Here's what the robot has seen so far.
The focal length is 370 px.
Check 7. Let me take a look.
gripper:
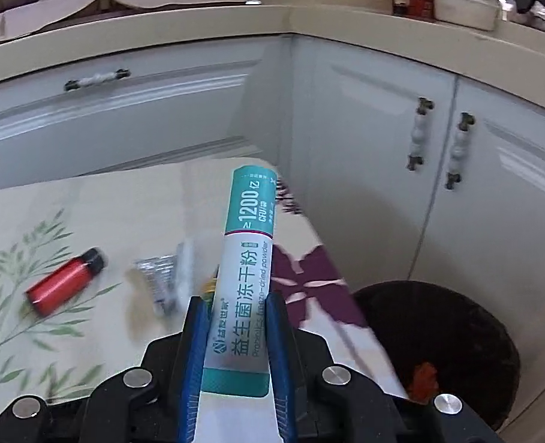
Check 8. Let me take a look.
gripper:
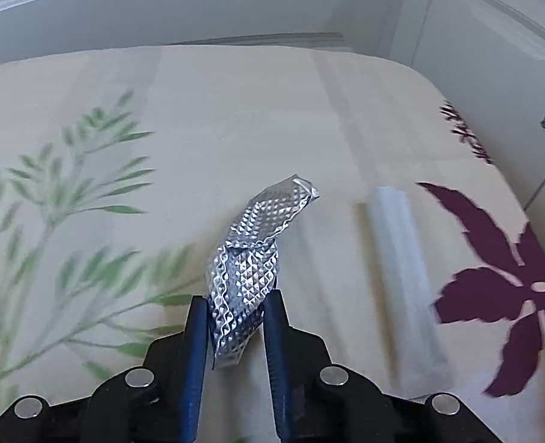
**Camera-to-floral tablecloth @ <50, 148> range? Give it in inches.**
The z-distance from the camera to the floral tablecloth @ <50, 148> is 7.0 inches.

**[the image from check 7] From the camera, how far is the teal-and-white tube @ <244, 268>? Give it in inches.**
Along the camera's viewing axis, the teal-and-white tube @ <244, 268> is 5.0 inches out.

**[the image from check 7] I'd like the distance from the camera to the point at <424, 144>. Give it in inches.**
The picture puts the point at <424, 144> at a depth of 21.2 inches.

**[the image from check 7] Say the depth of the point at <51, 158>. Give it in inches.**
Along the camera's viewing axis, the point at <51, 158> is 22.7 inches out.

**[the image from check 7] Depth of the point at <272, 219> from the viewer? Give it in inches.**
The distance from the camera to the point at <272, 219> is 5.6 inches.

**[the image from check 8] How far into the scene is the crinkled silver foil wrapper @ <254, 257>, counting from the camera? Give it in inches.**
The crinkled silver foil wrapper @ <254, 257> appears at a camera distance of 5.3 inches.

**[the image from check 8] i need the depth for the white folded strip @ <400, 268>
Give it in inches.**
The distance between the lens and the white folded strip @ <400, 268> is 5.9 inches.

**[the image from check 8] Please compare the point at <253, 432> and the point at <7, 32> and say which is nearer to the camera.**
Comparing how far the point at <253, 432> and the point at <7, 32> are from the camera, the nearer is the point at <253, 432>.

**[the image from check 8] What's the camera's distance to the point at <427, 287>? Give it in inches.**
Seen from the camera, the point at <427, 287> lies at a depth of 5.9 inches.

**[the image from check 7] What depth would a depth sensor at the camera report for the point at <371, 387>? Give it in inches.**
The range from the camera to the point at <371, 387> is 3.0 inches.

